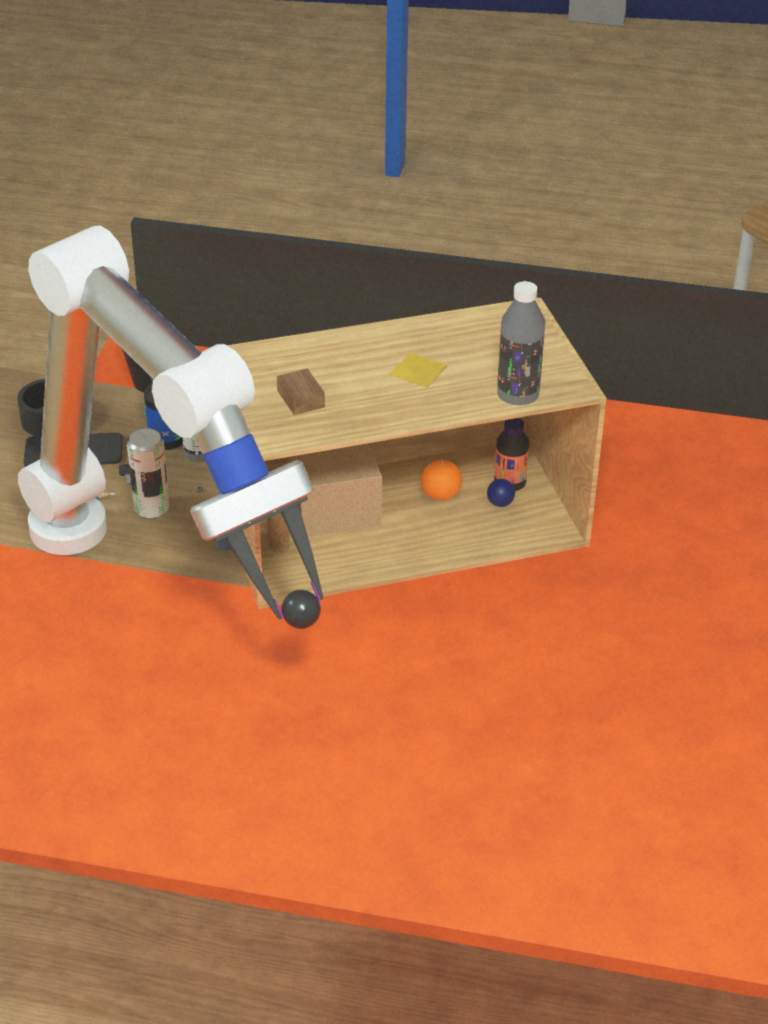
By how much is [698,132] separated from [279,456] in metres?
3.078

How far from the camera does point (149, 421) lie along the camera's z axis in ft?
8.961

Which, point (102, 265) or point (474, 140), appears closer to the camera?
point (102, 265)

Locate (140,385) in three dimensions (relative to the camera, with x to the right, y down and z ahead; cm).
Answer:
(-39.4, -20.5, 286.1)

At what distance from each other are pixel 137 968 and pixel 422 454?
0.950 meters

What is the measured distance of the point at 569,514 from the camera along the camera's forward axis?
8.633 feet

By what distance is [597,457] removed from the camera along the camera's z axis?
97.76 inches

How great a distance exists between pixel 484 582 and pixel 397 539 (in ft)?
0.492

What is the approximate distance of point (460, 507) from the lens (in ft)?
8.675

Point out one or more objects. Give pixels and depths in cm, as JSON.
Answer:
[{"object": "bottle", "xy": [521, 348], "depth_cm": 234.4}]

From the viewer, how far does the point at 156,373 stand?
85.07 inches

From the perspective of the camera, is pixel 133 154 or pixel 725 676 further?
pixel 133 154

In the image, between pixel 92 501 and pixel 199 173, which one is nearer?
pixel 92 501

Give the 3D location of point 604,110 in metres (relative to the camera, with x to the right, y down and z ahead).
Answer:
(0.641, -1.167, 5.135)

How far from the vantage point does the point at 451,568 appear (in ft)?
8.331

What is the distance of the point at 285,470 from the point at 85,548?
20.17 inches

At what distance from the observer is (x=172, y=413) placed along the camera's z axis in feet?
7.074

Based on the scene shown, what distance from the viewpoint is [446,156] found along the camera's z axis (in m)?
4.915
